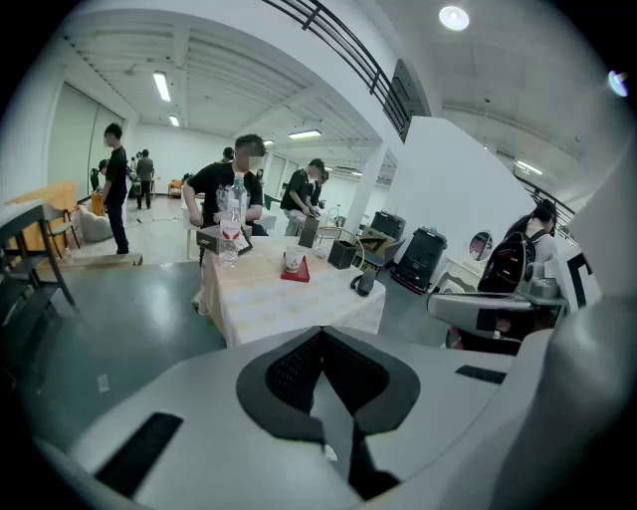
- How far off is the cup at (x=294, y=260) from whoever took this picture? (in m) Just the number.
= 0.520
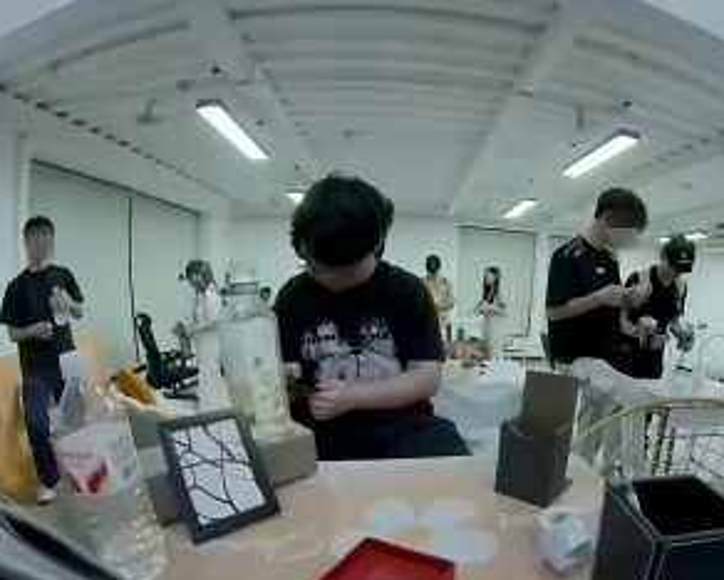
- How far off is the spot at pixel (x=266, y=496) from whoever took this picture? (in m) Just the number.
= 0.425
